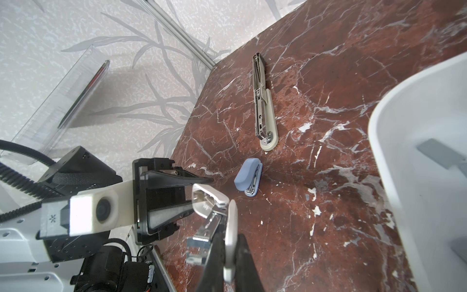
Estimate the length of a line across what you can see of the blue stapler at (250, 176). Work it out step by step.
True size ~ 4.0 cm
Edges: (237, 174), (259, 178)
Size in the image = sqrt((259 - 237)**2 + (178 - 174)**2) = 22 px
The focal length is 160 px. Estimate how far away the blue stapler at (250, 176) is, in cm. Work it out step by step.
Distance = focal length * true size / size in the image = 160 * 4.0 / 22 = 29.1 cm
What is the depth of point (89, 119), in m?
0.577
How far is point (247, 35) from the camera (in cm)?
63.5
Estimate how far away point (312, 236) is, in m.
0.197
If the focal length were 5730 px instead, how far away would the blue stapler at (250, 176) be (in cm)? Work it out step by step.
Distance = focal length * true size / size in the image = 5730 * 4.0 / 22 = 1041.8 cm
